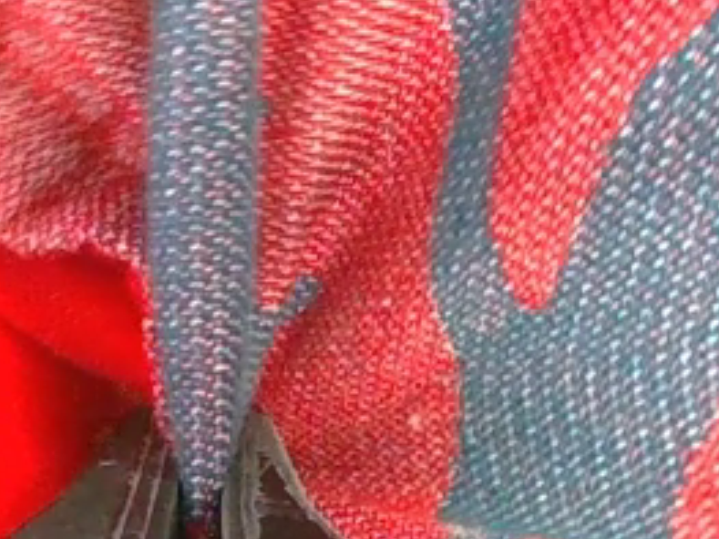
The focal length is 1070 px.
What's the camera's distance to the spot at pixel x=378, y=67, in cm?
12.9
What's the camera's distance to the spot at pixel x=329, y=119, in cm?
13.0
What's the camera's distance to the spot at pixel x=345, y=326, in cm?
14.2
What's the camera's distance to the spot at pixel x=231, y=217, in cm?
11.9
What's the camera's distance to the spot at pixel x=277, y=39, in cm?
12.4
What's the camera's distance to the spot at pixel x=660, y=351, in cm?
13.4
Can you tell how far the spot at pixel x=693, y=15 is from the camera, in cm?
12.2
